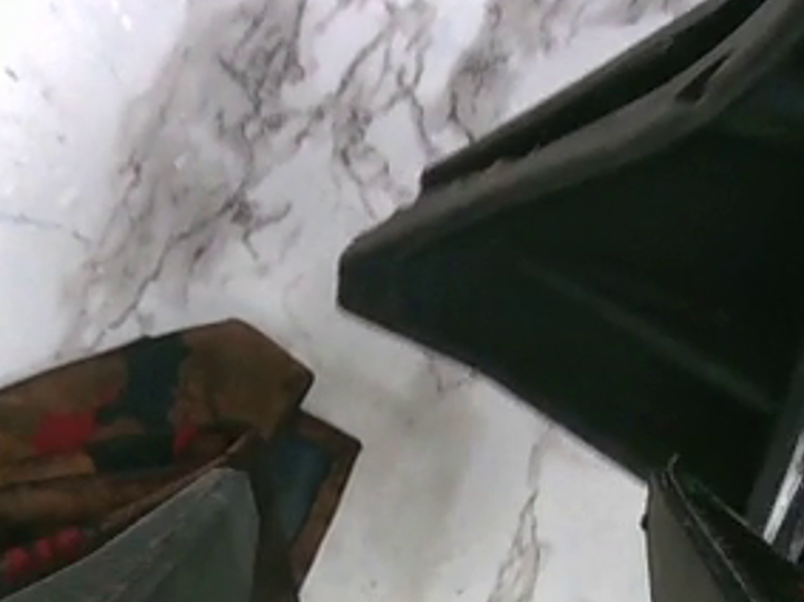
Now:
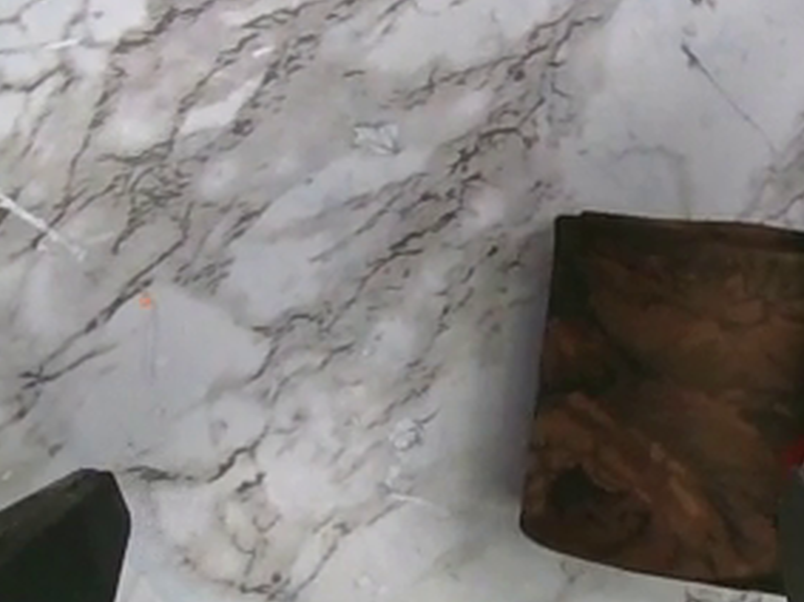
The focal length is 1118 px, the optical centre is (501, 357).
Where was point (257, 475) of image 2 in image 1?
out of view
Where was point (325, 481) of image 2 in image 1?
out of view
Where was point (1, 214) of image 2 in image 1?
out of view
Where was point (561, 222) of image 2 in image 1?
out of view
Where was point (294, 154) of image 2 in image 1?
out of view
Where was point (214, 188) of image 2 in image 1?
out of view
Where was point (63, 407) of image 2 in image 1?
out of view
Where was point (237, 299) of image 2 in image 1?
out of view
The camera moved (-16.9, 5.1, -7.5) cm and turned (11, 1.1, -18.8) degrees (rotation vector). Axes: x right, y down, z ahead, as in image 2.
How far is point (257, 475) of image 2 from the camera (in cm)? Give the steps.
Same point in image 1: out of view, so can't triangulate
Estimated depth ≈ 24.2 cm
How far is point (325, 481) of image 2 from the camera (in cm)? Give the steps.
Same point in image 1: out of view, so can't triangulate
Estimated depth ≈ 25.0 cm
